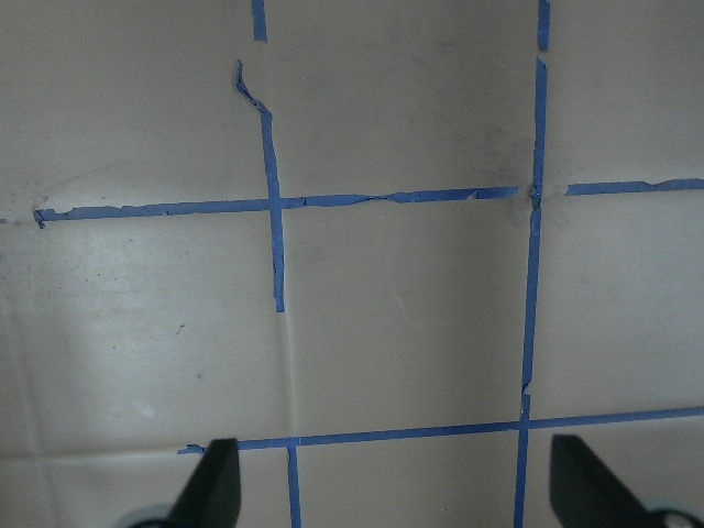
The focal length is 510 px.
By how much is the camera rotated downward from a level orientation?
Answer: around 75°
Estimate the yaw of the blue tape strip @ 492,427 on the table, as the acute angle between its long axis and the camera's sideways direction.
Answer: around 2°
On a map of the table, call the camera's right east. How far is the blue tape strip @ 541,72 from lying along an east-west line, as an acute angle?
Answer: around 87°
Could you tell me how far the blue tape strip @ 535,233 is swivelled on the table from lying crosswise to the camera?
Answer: around 88°
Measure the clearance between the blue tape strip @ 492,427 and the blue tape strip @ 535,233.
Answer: around 3.7 cm
